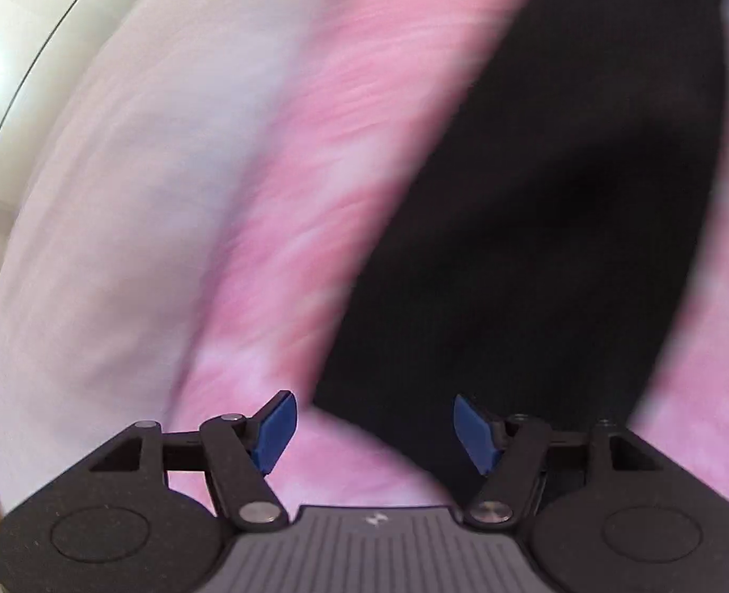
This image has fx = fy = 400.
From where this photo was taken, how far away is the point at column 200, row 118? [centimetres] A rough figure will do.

31 cm

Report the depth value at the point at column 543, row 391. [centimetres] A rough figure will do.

20 cm

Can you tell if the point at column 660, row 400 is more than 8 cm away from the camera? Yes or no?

Yes

